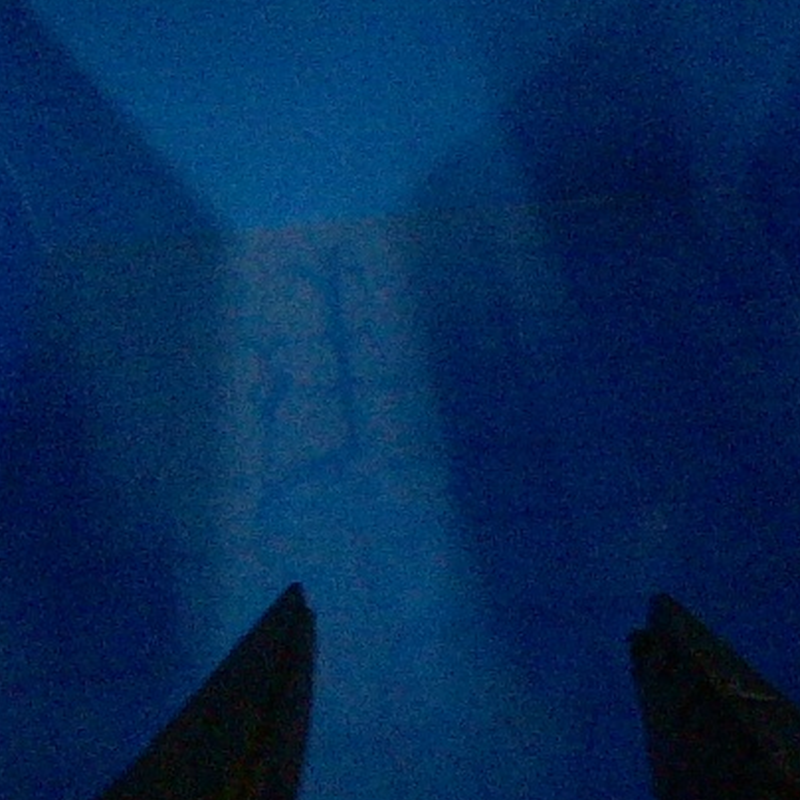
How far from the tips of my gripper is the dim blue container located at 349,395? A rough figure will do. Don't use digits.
nineteen centimetres

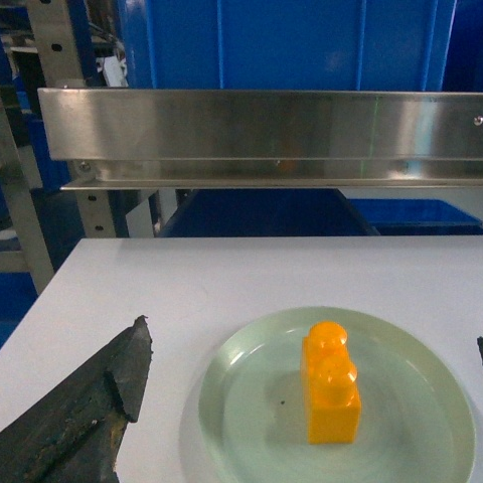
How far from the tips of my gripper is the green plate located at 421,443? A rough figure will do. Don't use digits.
twenty-one centimetres

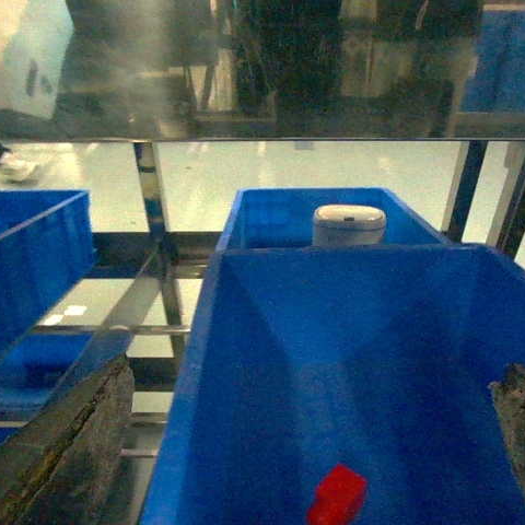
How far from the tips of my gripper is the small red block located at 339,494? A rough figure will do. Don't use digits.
thirty-three centimetres

